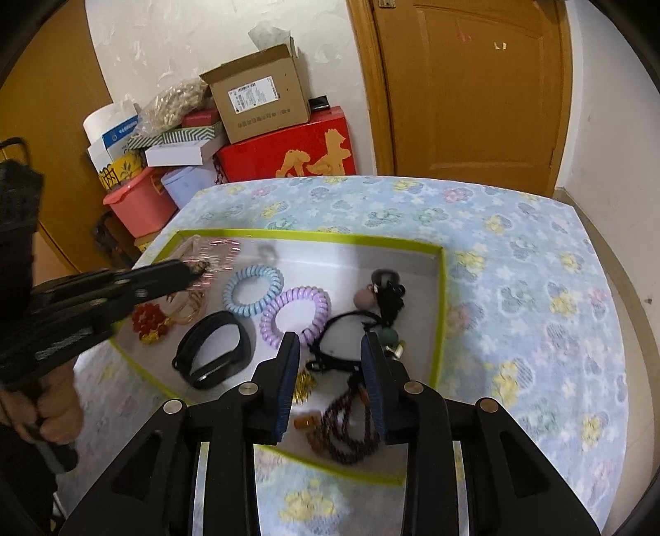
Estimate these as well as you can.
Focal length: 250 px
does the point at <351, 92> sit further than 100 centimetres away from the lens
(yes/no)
No
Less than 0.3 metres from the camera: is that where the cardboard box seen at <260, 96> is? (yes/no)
No
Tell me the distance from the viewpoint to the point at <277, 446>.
12.9 centimetres
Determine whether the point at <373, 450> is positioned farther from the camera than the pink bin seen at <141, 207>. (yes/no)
No
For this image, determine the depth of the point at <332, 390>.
14.7 centimetres
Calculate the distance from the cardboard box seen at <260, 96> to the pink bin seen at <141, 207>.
50.8 centimetres
